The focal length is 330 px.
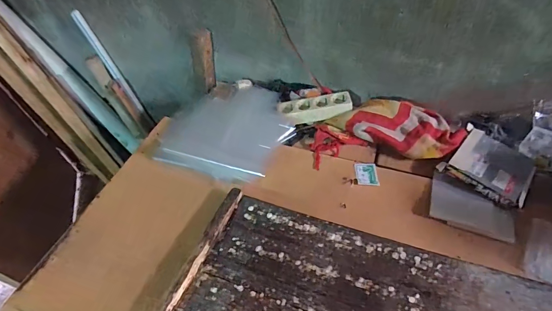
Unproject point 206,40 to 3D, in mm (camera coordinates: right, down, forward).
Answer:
(-186, -310, 899)

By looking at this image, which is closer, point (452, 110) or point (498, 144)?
point (498, 144)

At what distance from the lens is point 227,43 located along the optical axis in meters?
0.916

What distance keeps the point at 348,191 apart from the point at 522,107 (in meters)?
0.408

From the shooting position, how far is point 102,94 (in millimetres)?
1313

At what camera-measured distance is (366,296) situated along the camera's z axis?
539 mm

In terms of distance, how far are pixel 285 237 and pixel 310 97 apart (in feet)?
1.324

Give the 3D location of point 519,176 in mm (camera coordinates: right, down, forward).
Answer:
(499, 43, 683)

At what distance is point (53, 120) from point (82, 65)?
27.2 cm

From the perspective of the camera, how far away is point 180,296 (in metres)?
0.547

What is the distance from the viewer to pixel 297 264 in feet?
1.915

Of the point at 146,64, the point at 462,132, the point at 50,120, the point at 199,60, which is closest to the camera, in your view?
the point at 462,132

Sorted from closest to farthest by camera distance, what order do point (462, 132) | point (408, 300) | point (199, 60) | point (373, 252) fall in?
point (408, 300) → point (373, 252) → point (462, 132) → point (199, 60)

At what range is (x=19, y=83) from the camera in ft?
4.206

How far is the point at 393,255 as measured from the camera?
58.2 centimetres

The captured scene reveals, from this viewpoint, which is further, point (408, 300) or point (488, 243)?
point (488, 243)

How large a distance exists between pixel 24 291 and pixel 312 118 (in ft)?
2.233

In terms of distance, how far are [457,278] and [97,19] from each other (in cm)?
118.9

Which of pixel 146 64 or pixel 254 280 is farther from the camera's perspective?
pixel 146 64

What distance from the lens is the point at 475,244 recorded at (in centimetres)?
61.0

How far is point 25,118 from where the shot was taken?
65.33 inches

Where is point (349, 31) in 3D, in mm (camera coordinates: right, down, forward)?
(165, -278, 750)

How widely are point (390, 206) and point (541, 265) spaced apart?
0.851ft
